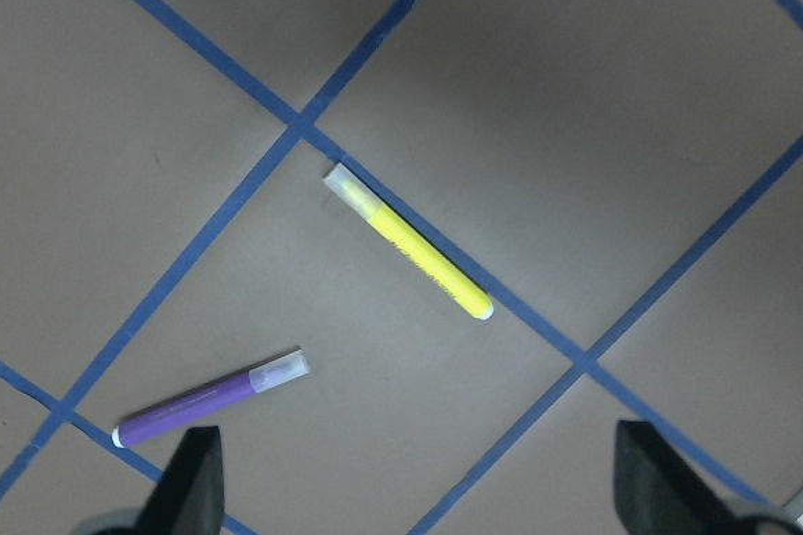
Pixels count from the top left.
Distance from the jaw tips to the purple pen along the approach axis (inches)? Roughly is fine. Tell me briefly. Around 9 in to go.
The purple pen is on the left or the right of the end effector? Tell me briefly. Left, judging by the image.
